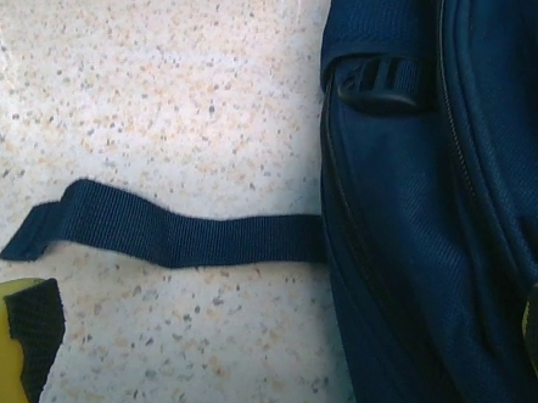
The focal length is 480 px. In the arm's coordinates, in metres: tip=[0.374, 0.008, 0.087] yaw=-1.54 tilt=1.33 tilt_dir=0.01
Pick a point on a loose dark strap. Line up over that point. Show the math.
Loose dark strap: at (167, 236)
Spot straight below the gripper: below the picture
Offset right in the picture ≈ -0.043 m
Offset up in the picture ≈ 0.067 m
Picture right, in the arm's axes = (cos(yaw), sin(yaw)) = (cos(-1.54), sin(-1.54)) = (0.031, -1.000)
Picture up, in the arm's axes = (-sin(yaw), cos(yaw)) = (1.000, 0.031)
Move = offset right · picture right + offset up · picture up = -0.043 · (0.031, -1.000) + 0.067 · (1.000, 0.031) = (0.066, 0.045) m
Goal = tip + move = (0.374, 0.008) + (0.066, 0.045) = (0.440, 0.053) m
Length of the move = √(0.066² + 0.045²) = 0.080 m
Lined up to begin with (within 0.02 m)? 0.080 ≥ 0.02, so no
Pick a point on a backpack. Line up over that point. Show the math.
Backpack: at (477, 135)
Spot straight below the gripper: below the picture
Offset right in the picture ≈ 0.062 m
Offset up in the picture ≈ 0.068 m
Picture right, in the arm's axes = (cos(yaw), sin(yaw)) = (cos(-1.54), sin(-1.54)) = (0.031, -1.000)
Picture up, in the arm's axes = (-sin(yaw), cos(yaw)) = (1.000, 0.031)
Move = offset right · picture right + offset up · picture up = 0.062 · (0.031, -1.000) + 0.068 · (1.000, 0.031) = (0.070, -0.060) m
Goal = tip + move = (0.374, 0.008) + (0.070, -0.060) = (0.444, -0.052) m
Length of the move = √(0.070² + (-0.060)²) = 0.092 m
Lined up to begin with (within 0.02 m)? 0.092 ≥ 0.02, so no
